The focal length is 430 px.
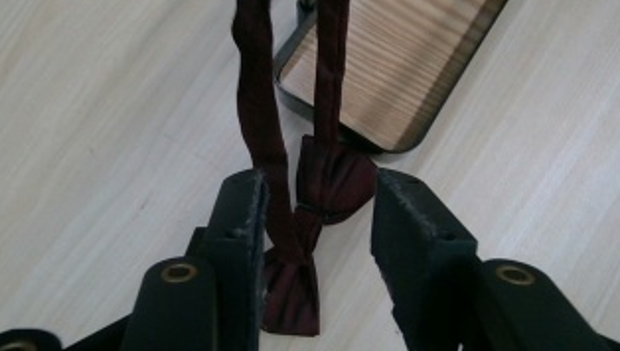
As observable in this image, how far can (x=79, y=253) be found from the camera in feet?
0.865

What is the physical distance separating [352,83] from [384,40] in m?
0.036

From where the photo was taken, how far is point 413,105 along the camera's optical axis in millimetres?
272

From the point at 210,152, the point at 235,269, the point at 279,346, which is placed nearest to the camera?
the point at 235,269

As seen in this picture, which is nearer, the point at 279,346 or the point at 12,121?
the point at 279,346

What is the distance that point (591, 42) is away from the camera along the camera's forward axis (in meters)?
0.289

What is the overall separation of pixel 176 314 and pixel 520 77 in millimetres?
285

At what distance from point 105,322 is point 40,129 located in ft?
0.449

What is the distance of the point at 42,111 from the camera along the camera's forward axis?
281mm

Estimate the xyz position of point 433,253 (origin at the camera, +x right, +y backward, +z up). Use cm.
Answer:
(2.1, -7.5, -1.3)

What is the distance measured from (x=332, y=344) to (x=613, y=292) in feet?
0.549

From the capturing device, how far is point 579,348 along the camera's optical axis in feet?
0.186

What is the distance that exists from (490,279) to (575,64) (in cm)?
27.3

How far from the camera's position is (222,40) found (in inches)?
11.38

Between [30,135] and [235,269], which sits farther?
[30,135]

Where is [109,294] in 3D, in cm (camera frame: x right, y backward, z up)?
(-12.5, -25.9, -7.5)

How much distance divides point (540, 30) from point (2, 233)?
0.377 metres

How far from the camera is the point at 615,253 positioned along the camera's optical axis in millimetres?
265

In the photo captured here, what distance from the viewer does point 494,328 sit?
0.065m

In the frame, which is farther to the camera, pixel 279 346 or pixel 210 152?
pixel 210 152

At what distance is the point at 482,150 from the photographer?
0.276 metres

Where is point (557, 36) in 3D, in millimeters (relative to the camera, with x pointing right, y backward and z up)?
(162, -290, 91)

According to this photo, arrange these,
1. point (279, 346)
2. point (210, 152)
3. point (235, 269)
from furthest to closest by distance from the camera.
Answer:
point (210, 152)
point (279, 346)
point (235, 269)
